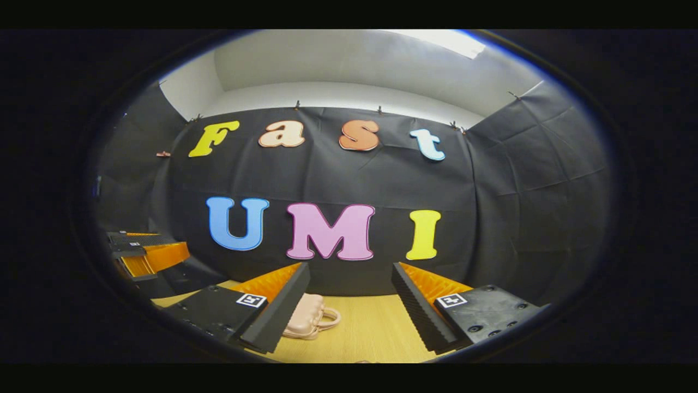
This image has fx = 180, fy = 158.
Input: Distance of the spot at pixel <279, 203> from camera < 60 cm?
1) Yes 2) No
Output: 2)
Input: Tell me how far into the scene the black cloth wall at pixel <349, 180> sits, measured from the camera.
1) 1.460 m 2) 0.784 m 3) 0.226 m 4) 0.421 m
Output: 2)
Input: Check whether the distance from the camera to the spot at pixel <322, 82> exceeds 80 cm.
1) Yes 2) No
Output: 1)
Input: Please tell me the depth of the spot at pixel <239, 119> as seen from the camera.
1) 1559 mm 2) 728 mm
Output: 2)
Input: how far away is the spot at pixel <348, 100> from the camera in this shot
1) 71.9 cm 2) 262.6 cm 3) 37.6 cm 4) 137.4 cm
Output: 4)
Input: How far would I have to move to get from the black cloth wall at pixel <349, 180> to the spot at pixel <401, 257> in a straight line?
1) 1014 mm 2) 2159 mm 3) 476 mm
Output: 3)
